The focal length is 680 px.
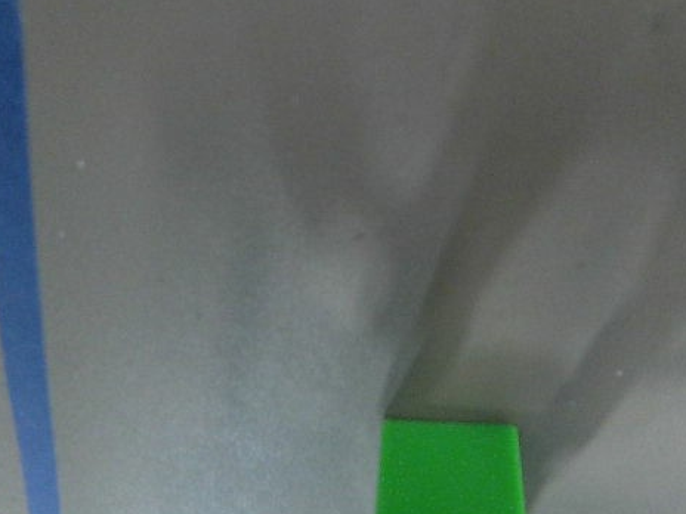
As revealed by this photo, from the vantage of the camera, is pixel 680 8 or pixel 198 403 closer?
pixel 680 8

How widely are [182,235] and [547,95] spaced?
0.072 meters

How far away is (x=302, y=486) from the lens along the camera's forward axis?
0.634 feet

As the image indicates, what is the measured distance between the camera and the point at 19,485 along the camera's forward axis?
215 millimetres

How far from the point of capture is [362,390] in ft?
0.523

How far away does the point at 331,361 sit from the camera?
6.03 inches

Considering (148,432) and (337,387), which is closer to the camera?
(337,387)

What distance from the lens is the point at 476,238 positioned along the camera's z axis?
123mm

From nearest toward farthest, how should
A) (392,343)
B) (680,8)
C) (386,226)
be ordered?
(680,8) → (386,226) → (392,343)

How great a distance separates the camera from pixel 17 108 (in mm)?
118

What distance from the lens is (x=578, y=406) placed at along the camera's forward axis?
0.152 metres

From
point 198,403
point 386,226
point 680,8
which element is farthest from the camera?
point 198,403

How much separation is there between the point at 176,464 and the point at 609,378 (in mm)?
118

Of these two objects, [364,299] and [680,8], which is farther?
[364,299]

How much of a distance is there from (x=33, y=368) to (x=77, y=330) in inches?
0.88

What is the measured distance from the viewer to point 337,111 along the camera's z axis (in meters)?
0.109

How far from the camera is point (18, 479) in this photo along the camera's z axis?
21.2 cm

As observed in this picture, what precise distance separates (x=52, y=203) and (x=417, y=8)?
0.258 ft

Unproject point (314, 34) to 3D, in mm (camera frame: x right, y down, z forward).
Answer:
(-4, -33, 100)

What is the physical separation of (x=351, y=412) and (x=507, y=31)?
101 mm

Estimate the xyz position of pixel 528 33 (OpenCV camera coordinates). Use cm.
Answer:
(2.7, -3.2, 9.5)

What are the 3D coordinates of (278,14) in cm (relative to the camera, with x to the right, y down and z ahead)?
(-0.9, -3.6, 9.9)

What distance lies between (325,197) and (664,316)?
0.228 ft
